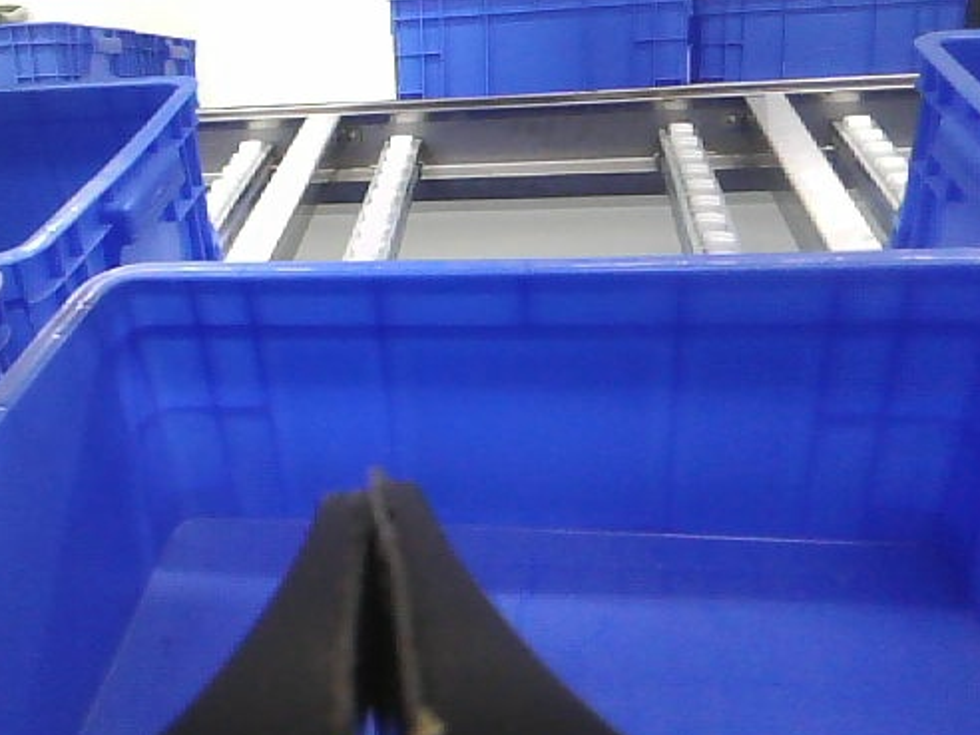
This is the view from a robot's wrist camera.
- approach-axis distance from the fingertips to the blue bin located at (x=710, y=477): 331 mm
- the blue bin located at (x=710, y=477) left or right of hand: Right
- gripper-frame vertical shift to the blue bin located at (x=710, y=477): Down 186 mm
